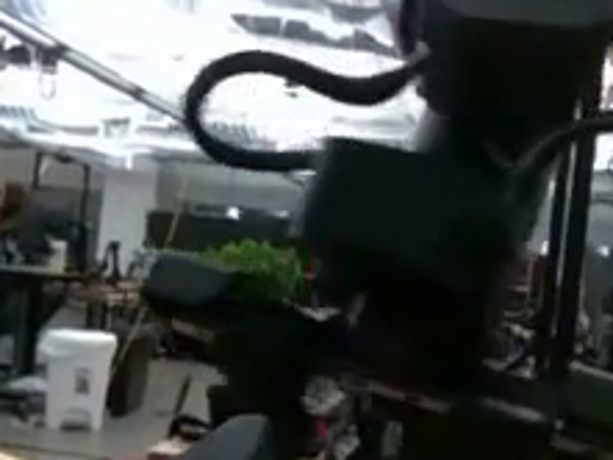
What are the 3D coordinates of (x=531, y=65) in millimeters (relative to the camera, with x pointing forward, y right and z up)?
(268, 67, 49)

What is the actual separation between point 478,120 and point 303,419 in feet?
0.386

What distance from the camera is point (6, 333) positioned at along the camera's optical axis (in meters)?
6.004

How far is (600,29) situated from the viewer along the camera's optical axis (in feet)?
0.852

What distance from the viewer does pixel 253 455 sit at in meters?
0.091

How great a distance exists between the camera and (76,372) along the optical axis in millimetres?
5481

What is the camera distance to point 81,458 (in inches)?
183.28

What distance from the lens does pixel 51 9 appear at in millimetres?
5732

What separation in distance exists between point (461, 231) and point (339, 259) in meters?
0.037

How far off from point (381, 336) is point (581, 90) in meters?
0.099

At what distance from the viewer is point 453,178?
9.91 inches

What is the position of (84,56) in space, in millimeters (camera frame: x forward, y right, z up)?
(5785, -1357, 1059)

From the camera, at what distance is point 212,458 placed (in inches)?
3.54

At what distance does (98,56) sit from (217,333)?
5797mm

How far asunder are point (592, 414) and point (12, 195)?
603.7cm

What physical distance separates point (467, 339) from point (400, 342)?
0.021m

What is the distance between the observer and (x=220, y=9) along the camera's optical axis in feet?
18.885

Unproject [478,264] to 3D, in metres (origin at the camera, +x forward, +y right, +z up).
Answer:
(0.259, 0.050, -0.010)
